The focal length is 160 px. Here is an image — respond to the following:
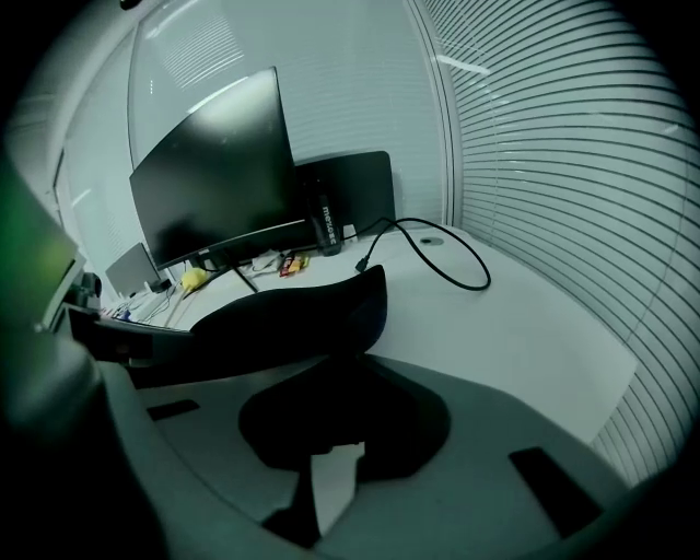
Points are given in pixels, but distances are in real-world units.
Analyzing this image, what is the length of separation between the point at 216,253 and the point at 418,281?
0.588 meters

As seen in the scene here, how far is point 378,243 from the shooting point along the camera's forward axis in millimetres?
440

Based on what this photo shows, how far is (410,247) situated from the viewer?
385 millimetres

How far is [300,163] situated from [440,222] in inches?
19.35

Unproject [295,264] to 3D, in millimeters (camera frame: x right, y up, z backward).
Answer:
(-130, 33, -382)

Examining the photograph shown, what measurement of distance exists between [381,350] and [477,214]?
0.488 metres

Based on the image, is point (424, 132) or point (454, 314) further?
point (424, 132)

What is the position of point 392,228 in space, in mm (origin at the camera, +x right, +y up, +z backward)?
(129, 155, -494)

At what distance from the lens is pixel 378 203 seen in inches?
17.18

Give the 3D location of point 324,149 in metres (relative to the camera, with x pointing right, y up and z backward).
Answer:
(-0.074, 0.364, -0.396)

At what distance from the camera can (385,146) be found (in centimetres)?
40.1

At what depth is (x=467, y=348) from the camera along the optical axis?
0.511ft

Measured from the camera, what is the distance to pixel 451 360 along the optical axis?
15.0 centimetres

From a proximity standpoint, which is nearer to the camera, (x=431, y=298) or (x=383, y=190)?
(x=431, y=298)

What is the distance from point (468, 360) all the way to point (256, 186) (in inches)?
17.16

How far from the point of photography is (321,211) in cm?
35.9

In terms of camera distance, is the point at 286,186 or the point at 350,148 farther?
the point at 350,148

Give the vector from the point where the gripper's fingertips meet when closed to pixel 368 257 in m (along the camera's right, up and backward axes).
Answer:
(0.041, 0.092, -0.211)

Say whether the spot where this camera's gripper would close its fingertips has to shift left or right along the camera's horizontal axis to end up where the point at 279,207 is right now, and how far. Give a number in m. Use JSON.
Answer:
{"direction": "left", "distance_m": 0.134}

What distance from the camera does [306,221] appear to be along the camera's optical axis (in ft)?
1.055

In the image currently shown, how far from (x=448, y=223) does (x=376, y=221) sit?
0.270m

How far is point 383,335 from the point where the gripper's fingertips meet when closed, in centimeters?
10.0

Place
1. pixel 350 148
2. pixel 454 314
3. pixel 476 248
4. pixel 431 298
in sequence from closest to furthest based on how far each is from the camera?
pixel 454 314 → pixel 431 298 → pixel 476 248 → pixel 350 148

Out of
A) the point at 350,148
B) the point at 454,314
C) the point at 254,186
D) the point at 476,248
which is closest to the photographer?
the point at 454,314

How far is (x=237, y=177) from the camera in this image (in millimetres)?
269

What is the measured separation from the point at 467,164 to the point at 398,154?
0.695 ft
